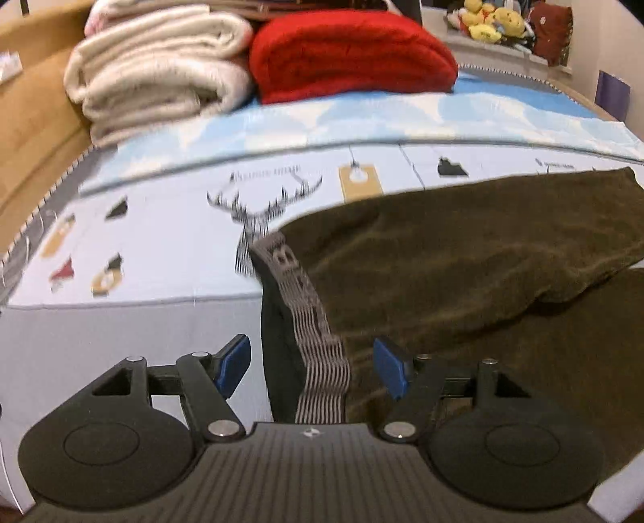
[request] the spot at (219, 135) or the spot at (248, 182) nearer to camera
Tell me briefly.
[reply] That would be the spot at (248, 182).
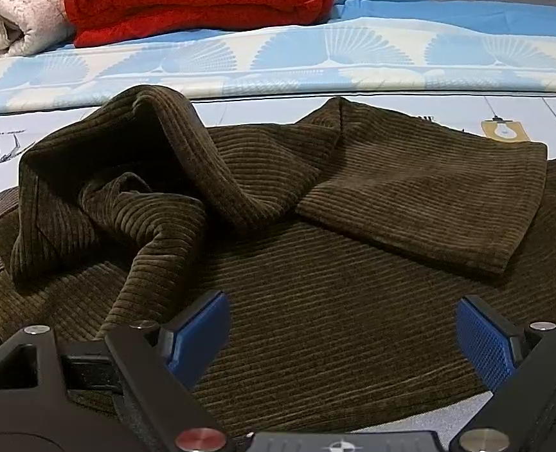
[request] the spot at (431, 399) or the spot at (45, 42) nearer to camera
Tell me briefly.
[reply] That would be the spot at (431, 399).
